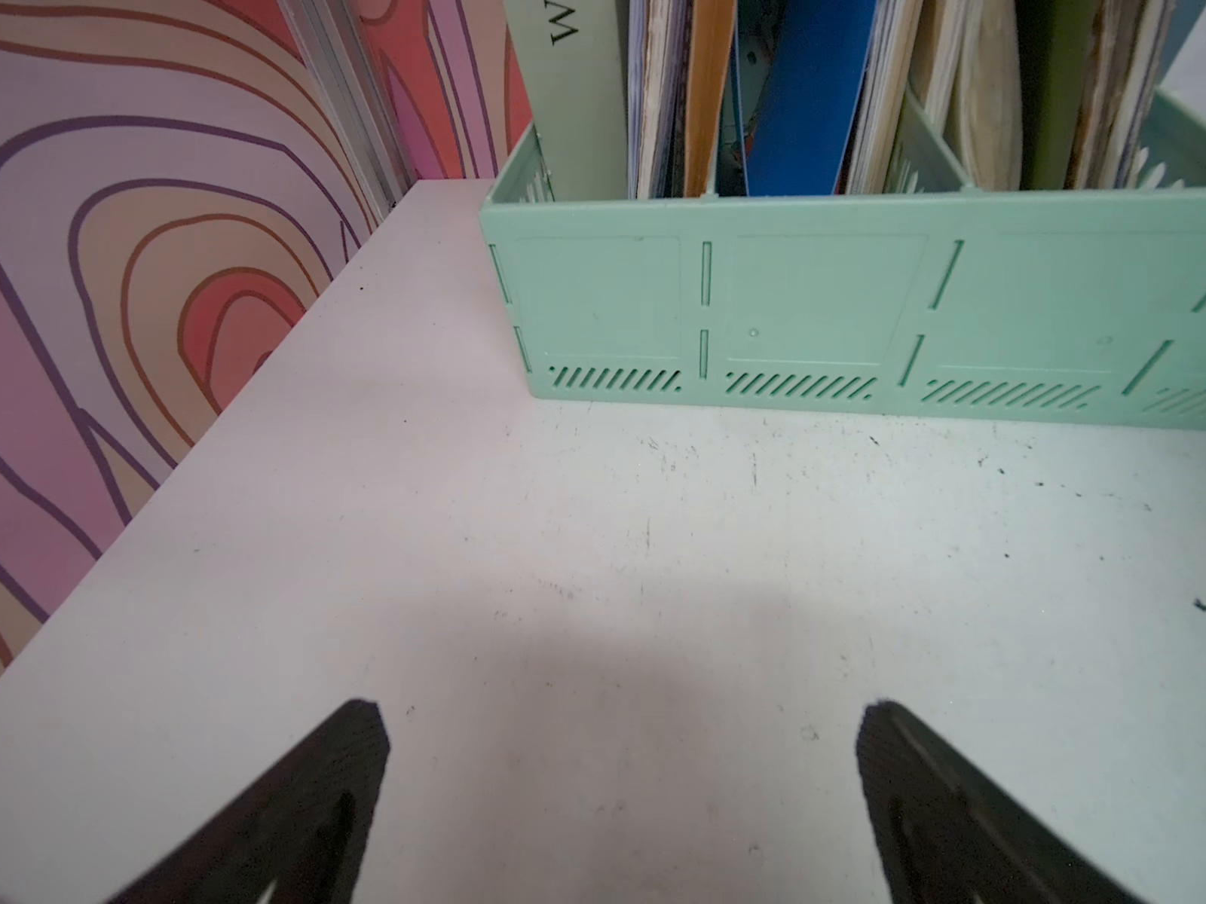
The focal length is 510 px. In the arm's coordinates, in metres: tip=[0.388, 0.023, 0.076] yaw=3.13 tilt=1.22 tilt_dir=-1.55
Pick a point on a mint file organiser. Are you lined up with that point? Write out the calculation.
Mint file organiser: at (834, 312)
Spot straight below the gripper: (638, 801)
Offset right in the picture ≈ 0.080 m
Offset up in the picture ≈ 0.133 m
Picture right, in the arm's axes = (cos(yaw), sin(yaw)) = (cos(3.13), sin(3.13)) = (-1.000, 0.012)
Picture up, in the arm's axes = (-sin(yaw), cos(yaw)) = (-0.012, -1.000)
Move = offset right × picture right + offset up × picture up = 0.080 × (-1.000, 0.012) + 0.133 × (-0.012, -1.000) = (-0.082, -0.132) m
New position = tip + move = (0.388, 0.023) + (-0.082, -0.132) = (0.306, -0.109) m
Distance to move = √((-0.082)² + (-0.132)²) = 0.155 m
Lined up (within 0.02 m)? 0.155 ≥ 0.02, so no
